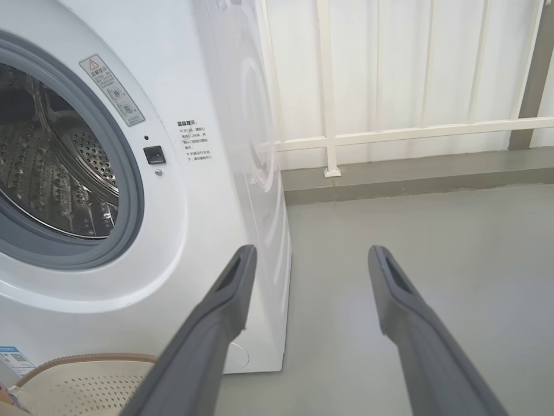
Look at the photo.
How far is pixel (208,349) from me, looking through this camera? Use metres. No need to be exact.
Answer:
About 0.07m.
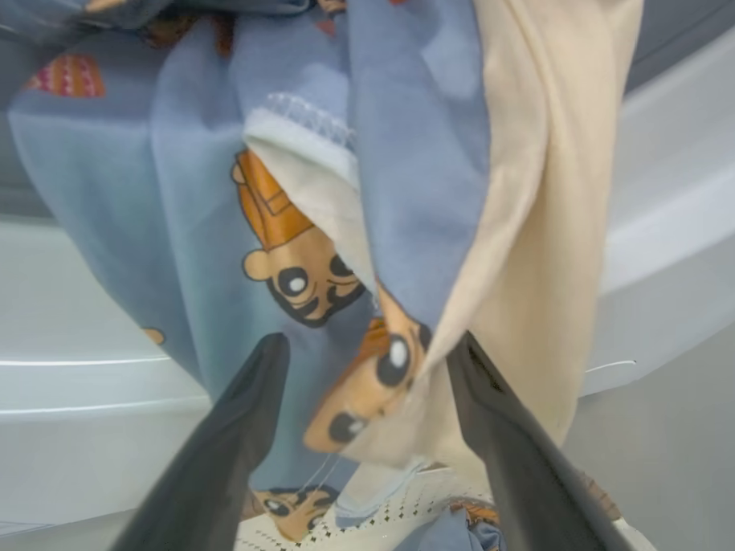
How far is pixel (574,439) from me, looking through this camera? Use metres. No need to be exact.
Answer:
About 0.36m.
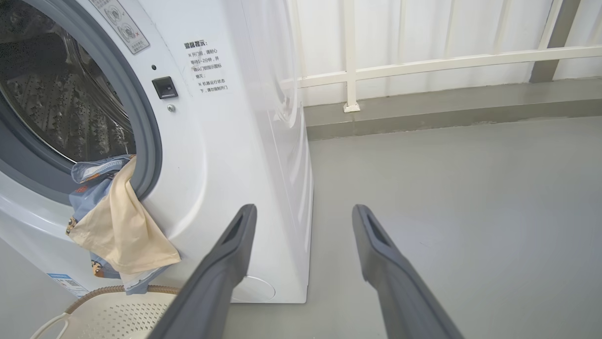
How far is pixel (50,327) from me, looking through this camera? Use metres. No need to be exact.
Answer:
About 0.38m.
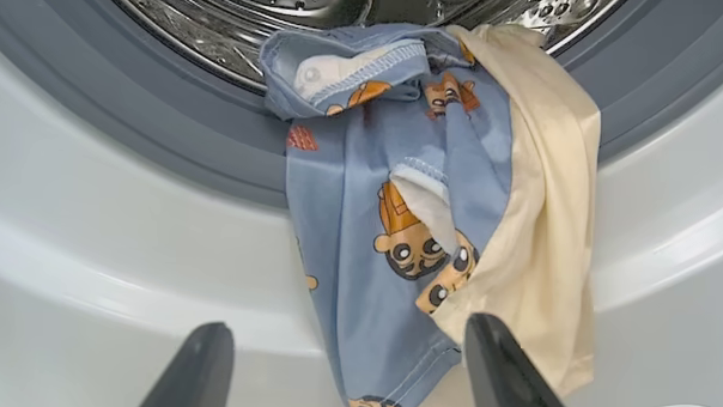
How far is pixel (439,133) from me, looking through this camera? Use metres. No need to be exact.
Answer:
About 0.26m.
